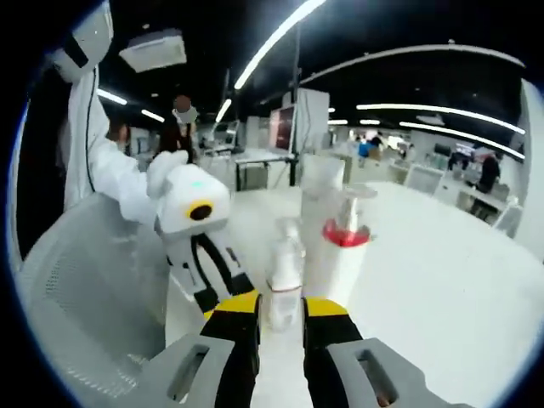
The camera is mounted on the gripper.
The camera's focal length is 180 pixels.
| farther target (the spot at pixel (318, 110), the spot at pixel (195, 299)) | the spot at pixel (318, 110) |
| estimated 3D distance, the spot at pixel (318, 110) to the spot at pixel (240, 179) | 12 ft |
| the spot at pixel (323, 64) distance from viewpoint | 9 ft |
